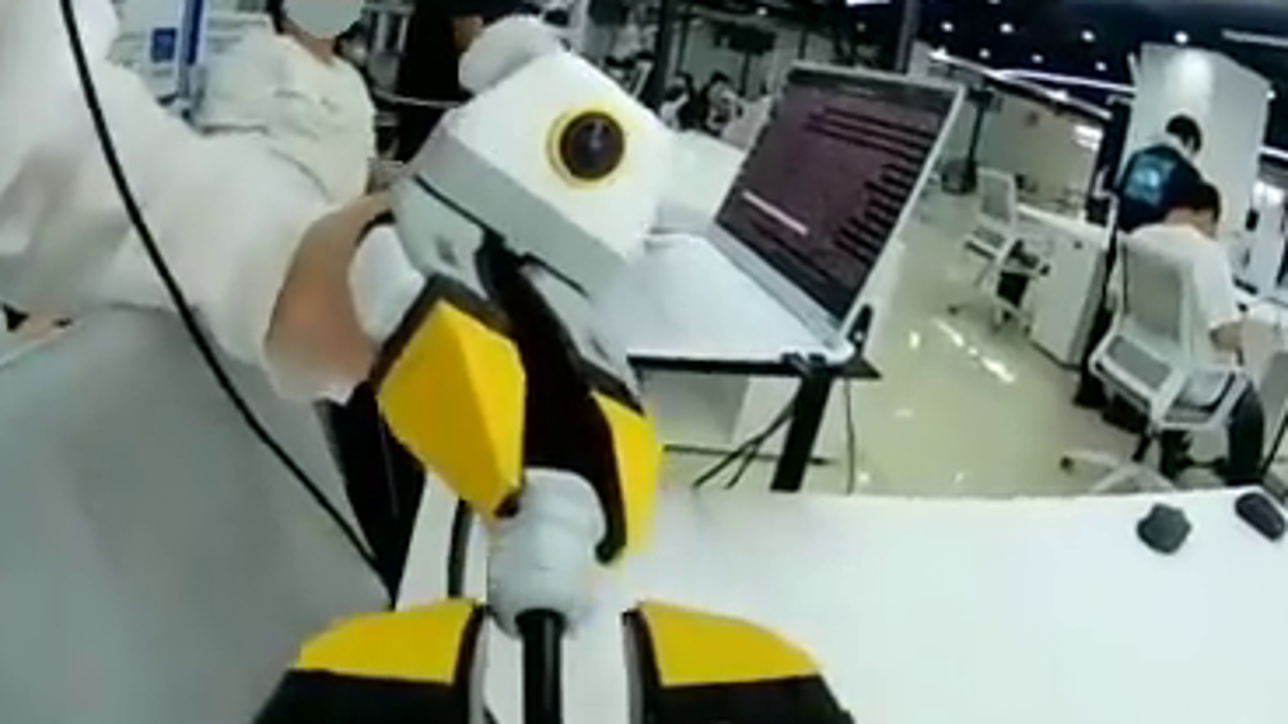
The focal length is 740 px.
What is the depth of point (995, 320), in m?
4.162
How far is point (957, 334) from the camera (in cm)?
392.9
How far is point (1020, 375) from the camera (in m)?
3.394
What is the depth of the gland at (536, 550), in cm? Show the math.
Actual size ≈ 1.9 cm
Endpoints: (488, 550), (596, 550)
Apparent size = 596 − 488 = 108 px
Depth = focal length × actual size ÷ apparent size = 740 × 1.9 ÷ 108 = 13.0 cm
